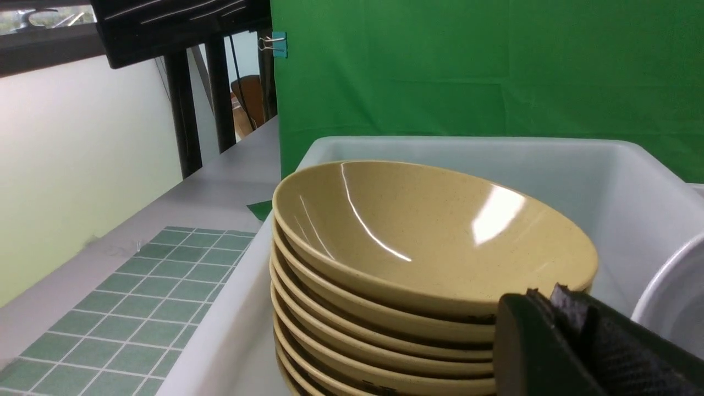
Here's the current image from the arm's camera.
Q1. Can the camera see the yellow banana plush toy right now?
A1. no

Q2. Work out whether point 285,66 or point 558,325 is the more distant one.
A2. point 285,66

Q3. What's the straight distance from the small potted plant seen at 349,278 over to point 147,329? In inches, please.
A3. no small potted plant visible

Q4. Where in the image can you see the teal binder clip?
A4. 278,44

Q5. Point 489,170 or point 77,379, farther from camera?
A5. point 489,170

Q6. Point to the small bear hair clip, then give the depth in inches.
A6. not found

